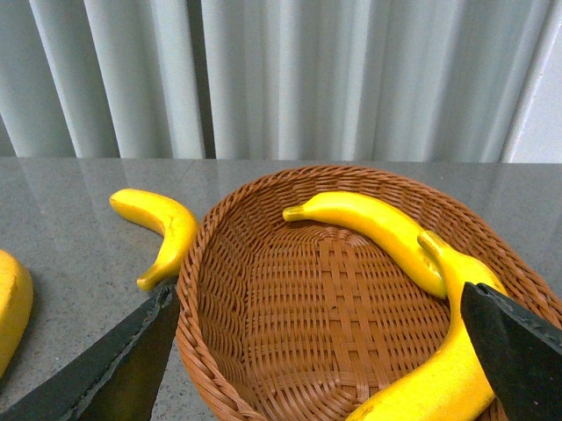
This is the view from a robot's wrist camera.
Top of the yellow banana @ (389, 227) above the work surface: 2 inches.
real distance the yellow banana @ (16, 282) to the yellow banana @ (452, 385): 13 inches.
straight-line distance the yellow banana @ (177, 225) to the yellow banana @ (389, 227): 8 inches.
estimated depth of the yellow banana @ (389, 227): 13 inches.
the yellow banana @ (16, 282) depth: 11 inches.
